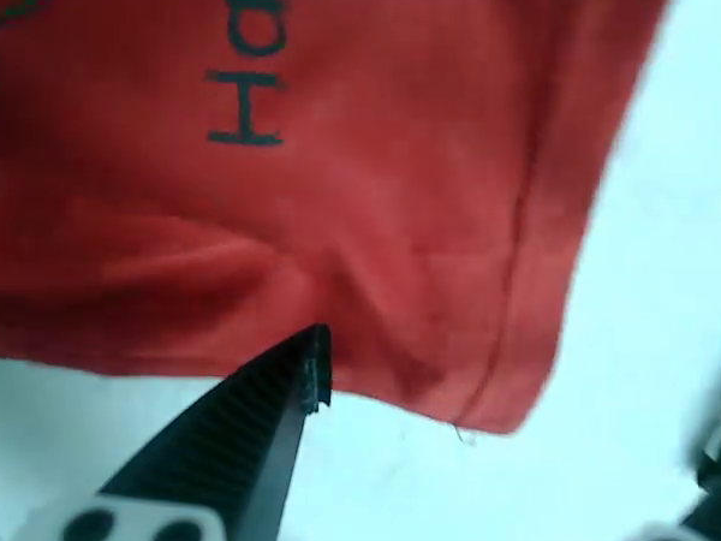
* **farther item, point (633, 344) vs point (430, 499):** Point (430, 499).
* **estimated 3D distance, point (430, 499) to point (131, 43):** 187mm.
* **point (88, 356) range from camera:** 178mm.
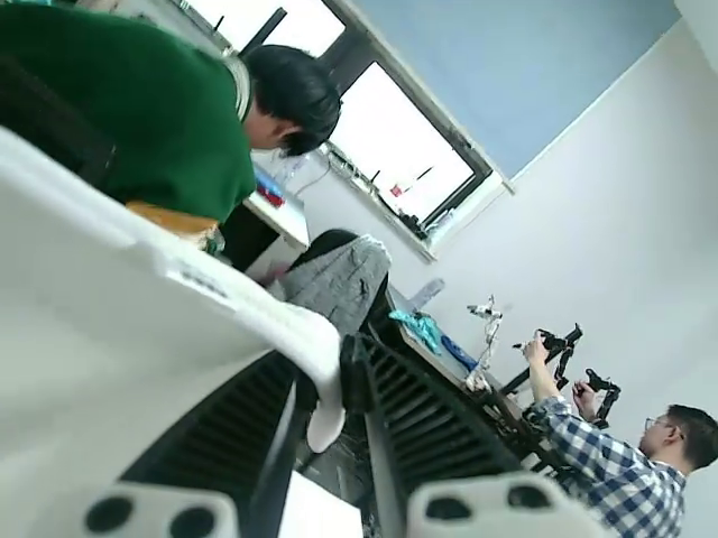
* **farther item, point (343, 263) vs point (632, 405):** Point (632, 405).
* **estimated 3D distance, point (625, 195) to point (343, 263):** 1968mm.
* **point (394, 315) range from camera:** 2206mm.
